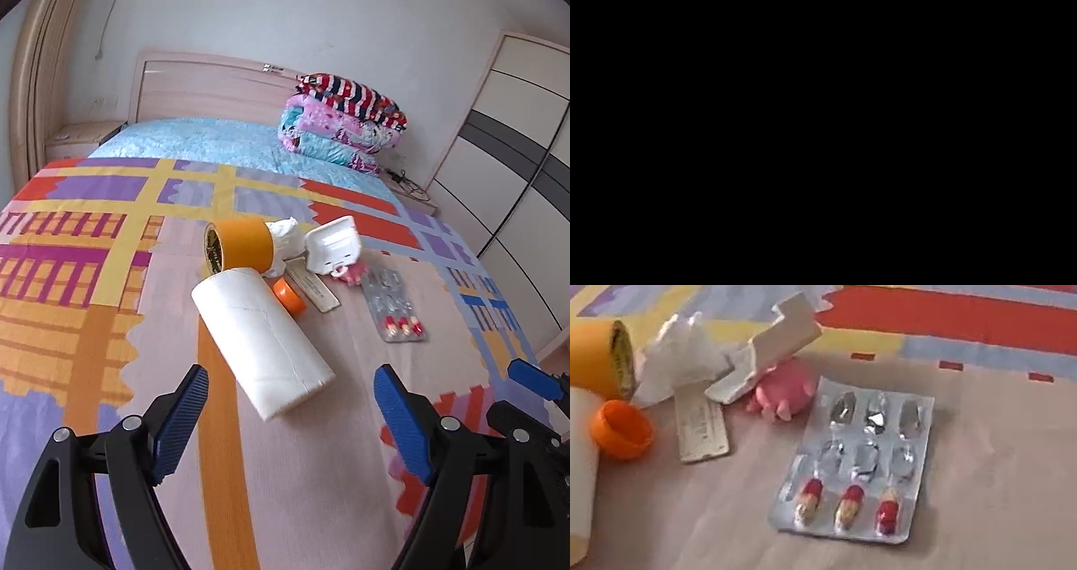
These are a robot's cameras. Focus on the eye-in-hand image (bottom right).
how wide would u say the orange cap at [623, 430] is
Reply in plain English.
Looks like 0.031 meters.
From where this photo was taken, how far away is the pill blister pack at [861, 471]? Reply in plain English.
Looks like 0.246 meters.
Need depth of the white foam box at [771, 344] from the camera. Reply in plain English.
0.262 meters or so.
Looking at this photo, what's the depth of the orange cap at [623, 430]? Reply in plain English.
Somewhere near 0.267 meters.
